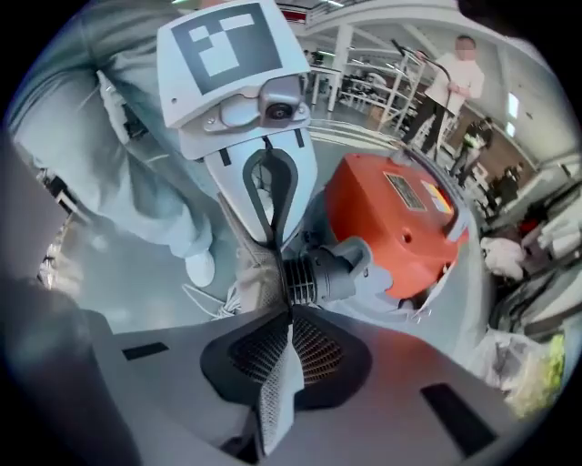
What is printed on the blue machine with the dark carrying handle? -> The machine is orange-red, not blue.
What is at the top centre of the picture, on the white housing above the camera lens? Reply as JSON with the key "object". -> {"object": "black and white square marker"}
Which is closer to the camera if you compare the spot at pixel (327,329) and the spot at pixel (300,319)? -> spot at pixel (327,329)
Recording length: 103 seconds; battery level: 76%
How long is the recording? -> The recording is 103 seconds long.
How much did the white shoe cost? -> Can't tell from the photo.
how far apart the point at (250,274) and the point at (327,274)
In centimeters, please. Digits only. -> 7.8
